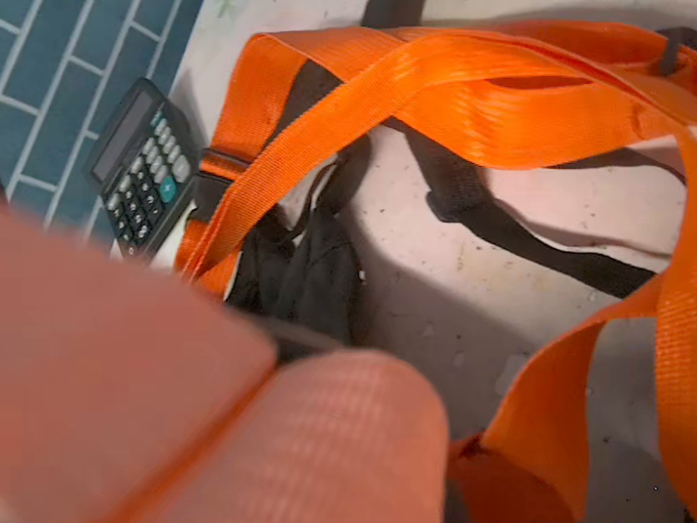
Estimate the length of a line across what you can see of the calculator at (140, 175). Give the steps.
Physical size ≈ 12.0 cm
Edges: (112, 227), (178, 110)
Apparent size = sqrt((178 - 112)^2 + (227 - 110)^2) = 134 px
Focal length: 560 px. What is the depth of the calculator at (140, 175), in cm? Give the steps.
Depth = focal length * physical size / apparent size = 560 * 12.0 / 134 = 50.1 cm
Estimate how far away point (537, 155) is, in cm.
24.9
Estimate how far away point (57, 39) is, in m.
0.575
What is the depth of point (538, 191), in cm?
26.3
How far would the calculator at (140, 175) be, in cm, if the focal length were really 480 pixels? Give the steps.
Depth = focal length * physical size / apparent size = 480 * 12.0 / 134 = 43.0 cm
